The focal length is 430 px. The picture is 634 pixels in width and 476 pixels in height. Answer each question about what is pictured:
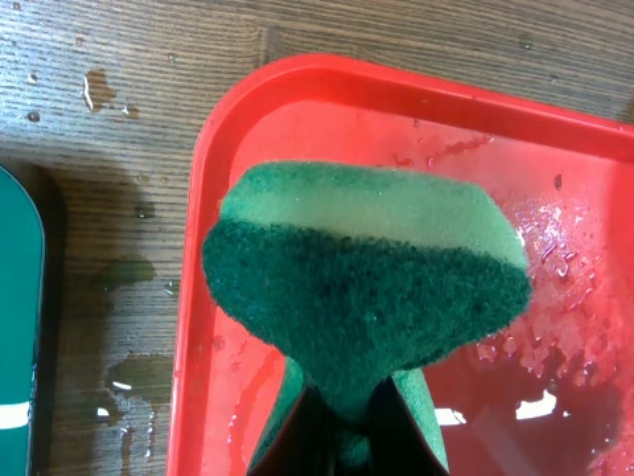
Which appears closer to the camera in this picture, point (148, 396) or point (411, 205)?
point (411, 205)

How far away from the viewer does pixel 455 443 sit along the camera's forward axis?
223 millimetres

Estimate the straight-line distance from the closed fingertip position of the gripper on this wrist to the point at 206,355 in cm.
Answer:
10.4

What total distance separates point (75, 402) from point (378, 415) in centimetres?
15.8

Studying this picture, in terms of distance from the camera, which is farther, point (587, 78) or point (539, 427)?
point (539, 427)

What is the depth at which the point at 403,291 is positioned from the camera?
0.07 m

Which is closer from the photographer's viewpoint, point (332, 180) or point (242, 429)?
point (332, 180)

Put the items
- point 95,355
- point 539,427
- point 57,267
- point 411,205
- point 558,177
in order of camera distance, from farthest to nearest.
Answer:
point 539,427 → point 558,177 → point 95,355 → point 57,267 → point 411,205

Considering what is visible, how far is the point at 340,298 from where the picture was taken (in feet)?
0.23

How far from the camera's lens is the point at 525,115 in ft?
0.58

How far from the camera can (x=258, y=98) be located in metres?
0.15

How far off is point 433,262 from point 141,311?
144 mm

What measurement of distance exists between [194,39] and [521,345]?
20.7cm

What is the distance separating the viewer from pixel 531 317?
214 mm

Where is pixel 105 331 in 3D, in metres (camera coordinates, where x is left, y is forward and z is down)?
(0.084, 0.177, 0.037)

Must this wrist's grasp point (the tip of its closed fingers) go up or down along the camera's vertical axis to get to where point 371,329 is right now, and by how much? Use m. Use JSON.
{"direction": "up", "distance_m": 0.019}

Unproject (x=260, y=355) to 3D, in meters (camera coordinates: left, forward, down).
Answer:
(0.024, 0.190, 0.051)

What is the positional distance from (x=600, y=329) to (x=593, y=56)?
145 mm

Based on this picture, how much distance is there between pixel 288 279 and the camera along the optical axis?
7.1cm

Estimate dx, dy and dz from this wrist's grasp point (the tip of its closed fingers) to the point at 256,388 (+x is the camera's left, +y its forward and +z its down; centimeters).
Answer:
(3.4, 9.9, 3.3)

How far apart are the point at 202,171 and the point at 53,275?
0.203 feet

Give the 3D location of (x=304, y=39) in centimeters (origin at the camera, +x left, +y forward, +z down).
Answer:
(0.5, 16.8, -7.7)

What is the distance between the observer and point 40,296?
130 mm

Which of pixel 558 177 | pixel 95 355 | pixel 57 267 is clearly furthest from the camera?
pixel 558 177

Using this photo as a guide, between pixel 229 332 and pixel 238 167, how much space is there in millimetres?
69

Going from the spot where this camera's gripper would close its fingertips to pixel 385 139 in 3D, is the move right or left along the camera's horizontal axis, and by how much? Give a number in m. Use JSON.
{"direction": "right", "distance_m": 0.021}

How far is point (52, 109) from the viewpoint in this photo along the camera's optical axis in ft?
0.52
